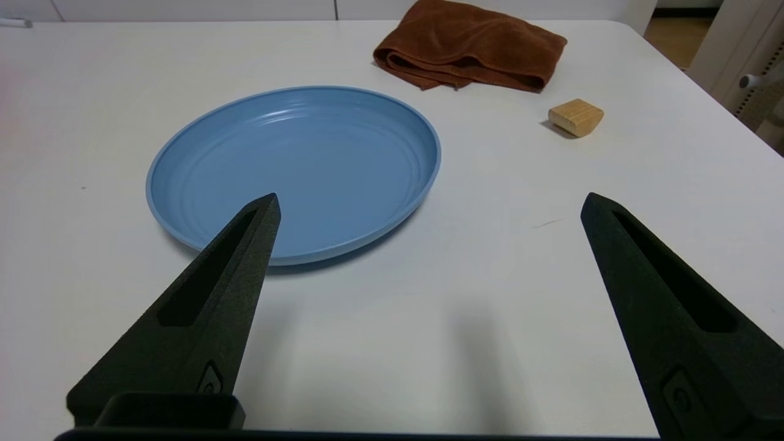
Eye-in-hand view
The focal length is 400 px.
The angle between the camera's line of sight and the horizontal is 44 degrees.
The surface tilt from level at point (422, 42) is 28 degrees.
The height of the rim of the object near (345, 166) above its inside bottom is 0.9 inches.
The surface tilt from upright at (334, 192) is 88 degrees.
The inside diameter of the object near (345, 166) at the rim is 7.5 inches.
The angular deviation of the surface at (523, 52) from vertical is 38 degrees.
